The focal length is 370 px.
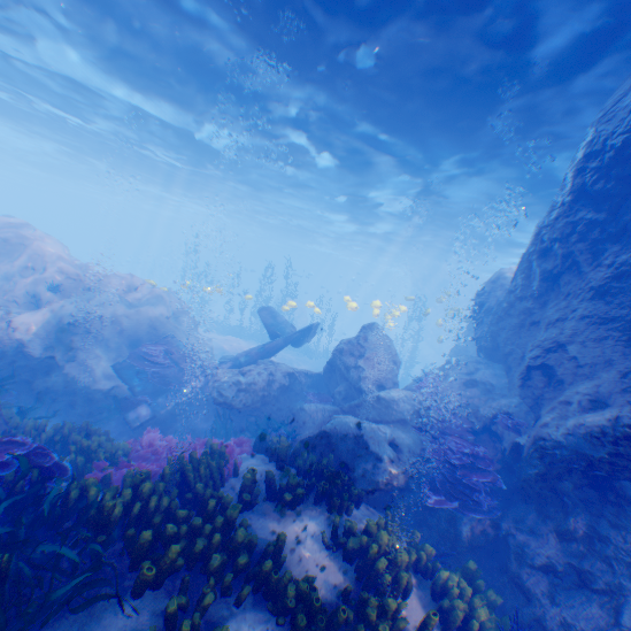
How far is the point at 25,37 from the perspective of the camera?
15394 mm

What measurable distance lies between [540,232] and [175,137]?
2118 centimetres

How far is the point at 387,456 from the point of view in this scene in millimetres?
8506

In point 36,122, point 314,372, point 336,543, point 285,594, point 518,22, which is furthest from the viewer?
point 36,122

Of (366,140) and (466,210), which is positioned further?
(466,210)

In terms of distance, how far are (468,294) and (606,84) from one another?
120 ft

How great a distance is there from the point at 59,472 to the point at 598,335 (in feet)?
35.9

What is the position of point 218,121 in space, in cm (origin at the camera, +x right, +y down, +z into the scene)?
(-476, -953, 1880)

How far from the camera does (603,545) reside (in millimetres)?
6052

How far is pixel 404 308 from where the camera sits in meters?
24.0

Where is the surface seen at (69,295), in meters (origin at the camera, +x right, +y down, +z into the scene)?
(-10.78, -0.81, 16.32)

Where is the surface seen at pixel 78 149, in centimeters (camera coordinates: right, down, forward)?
(-2066, -1434, 3324)

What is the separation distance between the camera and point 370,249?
48.3 m

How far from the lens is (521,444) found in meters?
7.98

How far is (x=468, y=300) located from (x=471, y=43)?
125 feet

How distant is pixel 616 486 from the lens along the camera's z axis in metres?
6.25

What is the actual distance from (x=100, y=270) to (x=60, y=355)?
599 cm

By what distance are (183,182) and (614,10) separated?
34.0 m

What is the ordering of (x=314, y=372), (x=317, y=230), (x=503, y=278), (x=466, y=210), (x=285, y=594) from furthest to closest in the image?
(x=317, y=230) > (x=466, y=210) > (x=314, y=372) > (x=503, y=278) > (x=285, y=594)

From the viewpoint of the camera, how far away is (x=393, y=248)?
42936 mm

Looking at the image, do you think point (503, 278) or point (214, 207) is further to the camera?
point (214, 207)

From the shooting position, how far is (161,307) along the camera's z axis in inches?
652

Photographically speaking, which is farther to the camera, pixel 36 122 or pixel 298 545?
pixel 36 122
